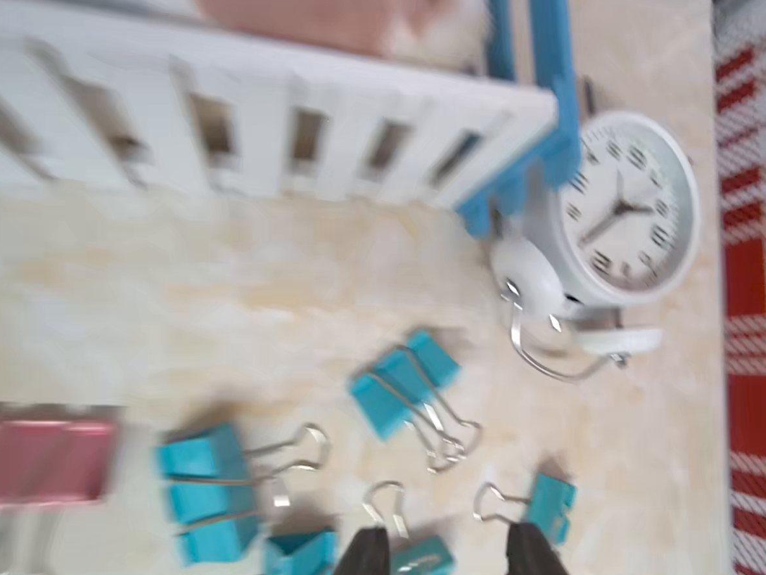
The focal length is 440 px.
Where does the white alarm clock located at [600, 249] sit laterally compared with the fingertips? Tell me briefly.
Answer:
Probably 8.8 centimeters to the right.
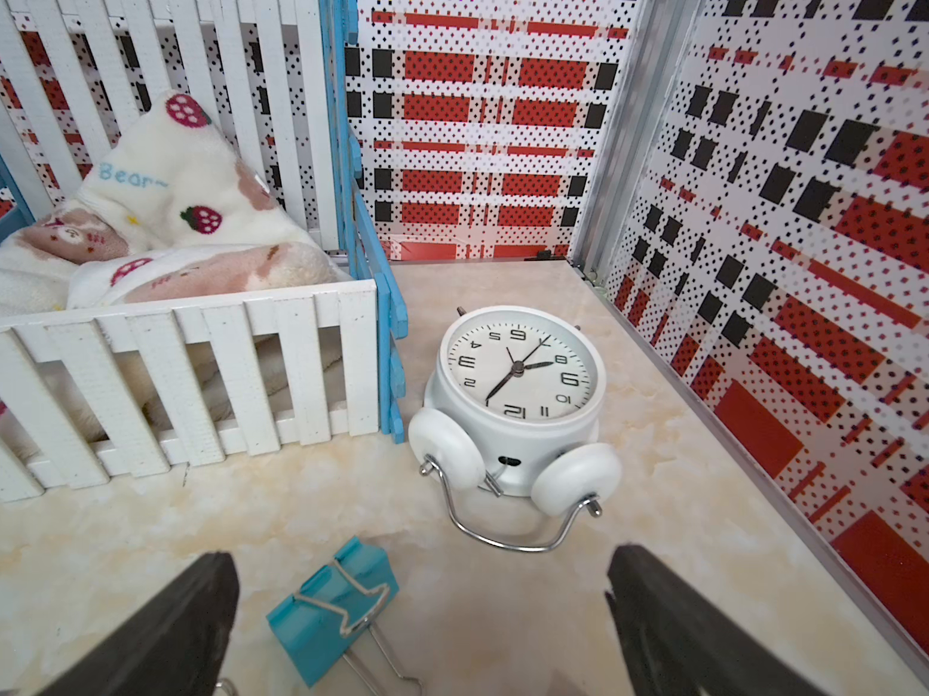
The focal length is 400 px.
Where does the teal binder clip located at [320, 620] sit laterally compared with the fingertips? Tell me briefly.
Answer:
Probably 4.0 centimeters to the left.
